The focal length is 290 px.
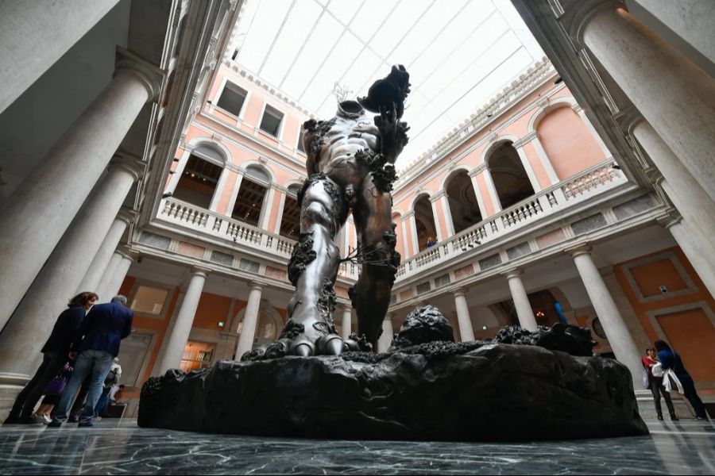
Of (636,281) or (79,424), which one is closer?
(79,424)

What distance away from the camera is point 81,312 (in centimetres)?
243

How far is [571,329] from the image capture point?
1.25 m

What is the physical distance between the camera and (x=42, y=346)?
2.66m

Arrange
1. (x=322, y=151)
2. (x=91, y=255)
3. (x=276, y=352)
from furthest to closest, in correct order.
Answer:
(x=91, y=255) → (x=322, y=151) → (x=276, y=352)

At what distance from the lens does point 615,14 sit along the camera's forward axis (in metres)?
2.33

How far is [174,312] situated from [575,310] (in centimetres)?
1178

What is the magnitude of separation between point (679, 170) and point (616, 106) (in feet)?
3.55

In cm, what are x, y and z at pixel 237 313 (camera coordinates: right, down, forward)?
(-407, 258, 1003)

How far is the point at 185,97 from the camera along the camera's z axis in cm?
381

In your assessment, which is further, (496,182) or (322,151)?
(496,182)

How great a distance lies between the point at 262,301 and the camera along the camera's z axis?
33.7ft

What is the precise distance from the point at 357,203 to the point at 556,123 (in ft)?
30.8

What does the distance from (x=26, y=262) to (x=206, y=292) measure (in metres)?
8.43

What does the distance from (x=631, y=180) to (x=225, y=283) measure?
10.3 meters

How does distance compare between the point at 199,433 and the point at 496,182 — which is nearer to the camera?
the point at 199,433

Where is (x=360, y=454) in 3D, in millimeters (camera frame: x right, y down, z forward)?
(7, 534, 727)

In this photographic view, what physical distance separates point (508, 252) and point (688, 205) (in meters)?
4.04

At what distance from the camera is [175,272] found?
846 centimetres

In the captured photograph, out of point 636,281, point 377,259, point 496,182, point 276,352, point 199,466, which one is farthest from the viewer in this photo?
point 496,182

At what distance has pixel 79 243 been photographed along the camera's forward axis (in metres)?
3.21

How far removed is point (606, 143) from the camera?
5051 mm

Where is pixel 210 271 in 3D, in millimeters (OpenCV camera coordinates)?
(-3788, 868, 7578)
